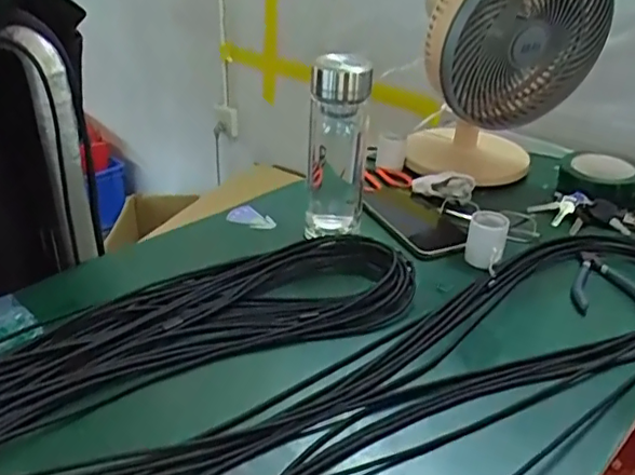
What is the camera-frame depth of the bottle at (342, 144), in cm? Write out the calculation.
Opposite edges: (341, 52), (334, 235)
True size across the view ≈ 20.5 cm
Size in pixels = √((341 - 334)² + (235 - 52)²) = 183 px
Focal length ≈ 620 px
Distance = focal length × true size / size in pixels = 620 × 20.5 / 183 = 69.5 cm
